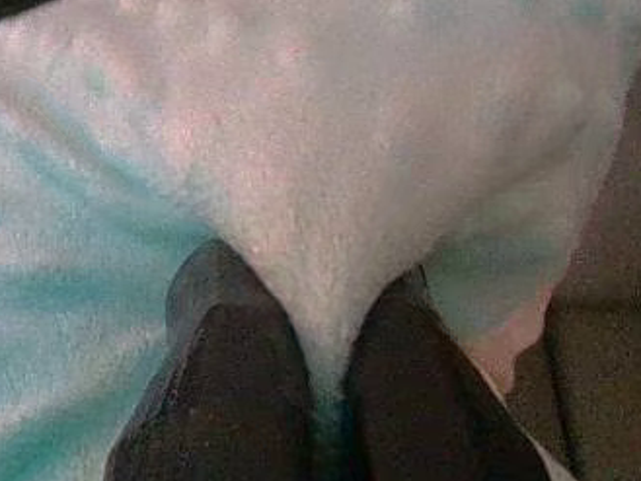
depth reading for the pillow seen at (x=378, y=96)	100 mm
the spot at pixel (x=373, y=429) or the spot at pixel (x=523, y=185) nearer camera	The spot at pixel (x=373, y=429)
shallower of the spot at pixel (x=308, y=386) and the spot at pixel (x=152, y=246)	The spot at pixel (x=308, y=386)
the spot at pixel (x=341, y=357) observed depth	77 mm
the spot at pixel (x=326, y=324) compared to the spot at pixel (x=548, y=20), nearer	The spot at pixel (x=326, y=324)
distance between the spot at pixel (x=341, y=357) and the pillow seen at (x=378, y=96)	38 mm
